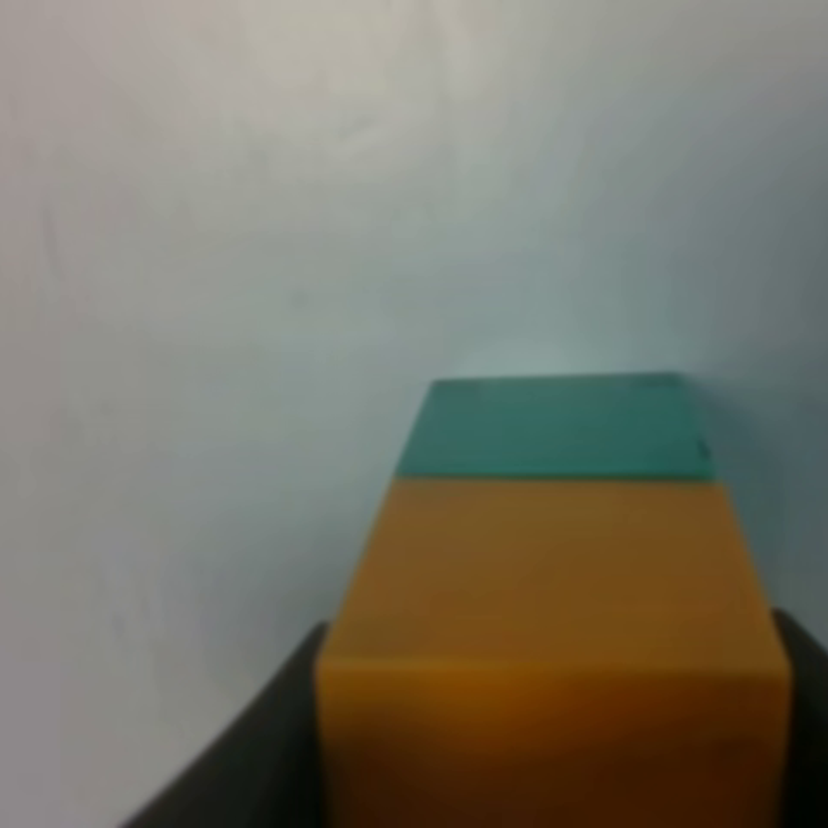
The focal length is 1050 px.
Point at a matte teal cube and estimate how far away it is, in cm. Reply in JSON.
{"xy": [556, 428], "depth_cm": 14.6}
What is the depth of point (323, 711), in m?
0.10
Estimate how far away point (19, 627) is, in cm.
17.6
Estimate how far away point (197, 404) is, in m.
0.16
